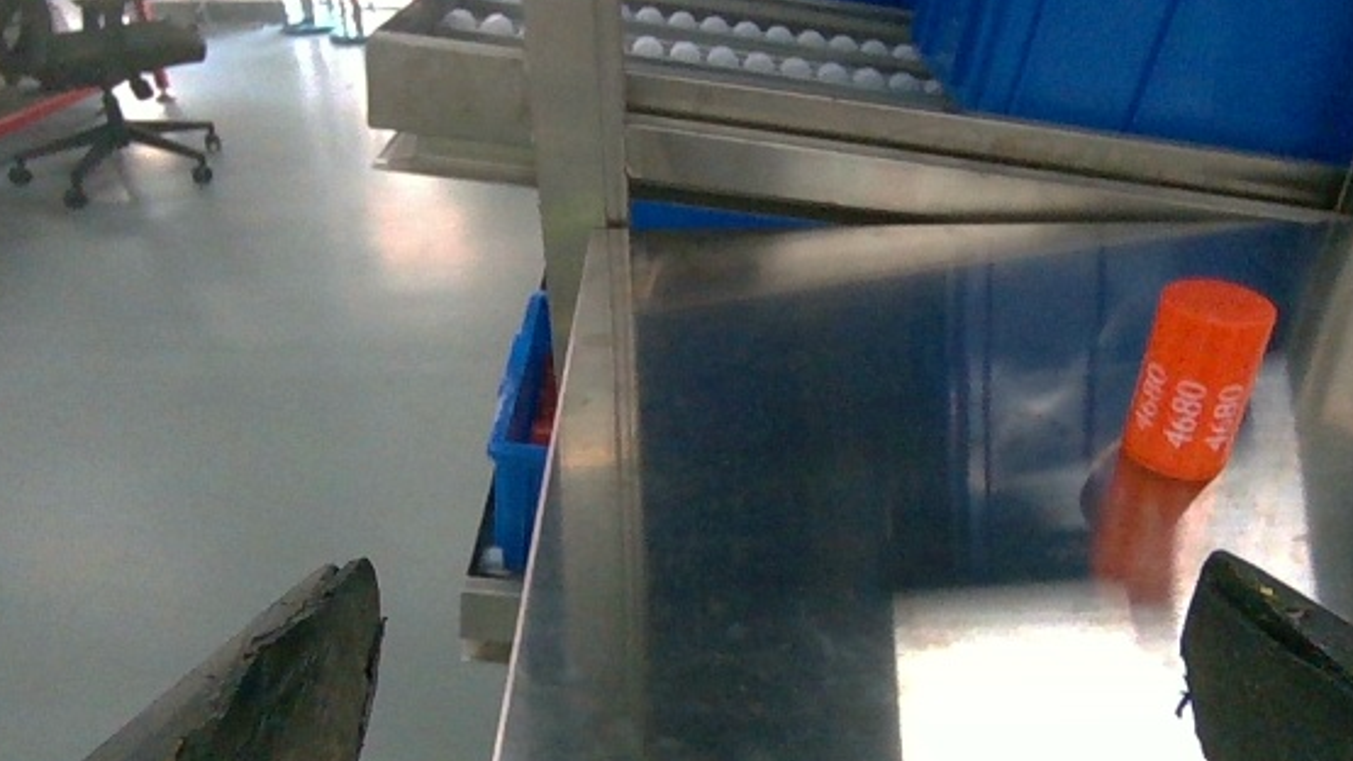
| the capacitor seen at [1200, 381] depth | 42.9 cm |
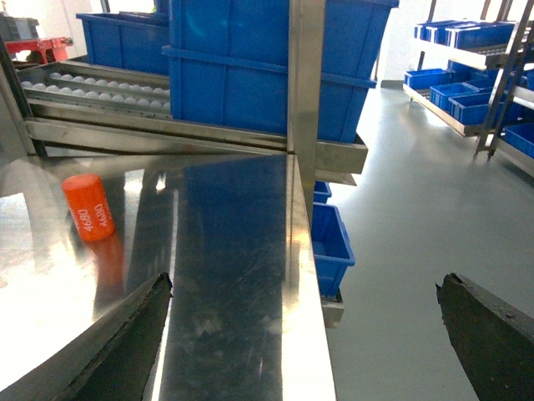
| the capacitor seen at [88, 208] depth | 43.8 cm |
